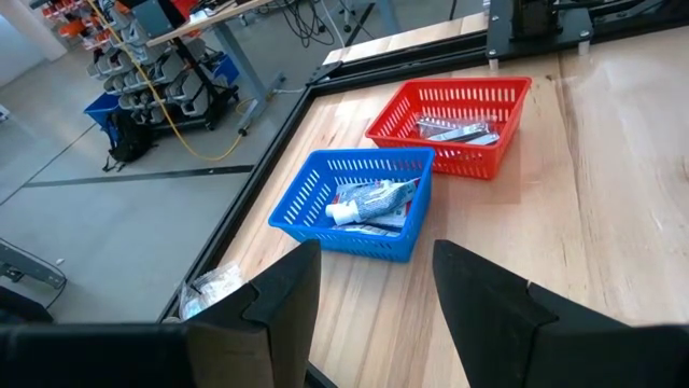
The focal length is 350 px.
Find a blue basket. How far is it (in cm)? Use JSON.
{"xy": [334, 167], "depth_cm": 41.9}
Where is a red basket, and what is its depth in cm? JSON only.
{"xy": [469, 98], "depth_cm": 41.4}
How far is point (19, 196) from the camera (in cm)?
364.9
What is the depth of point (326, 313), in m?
0.329
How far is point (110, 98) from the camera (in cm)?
340.8
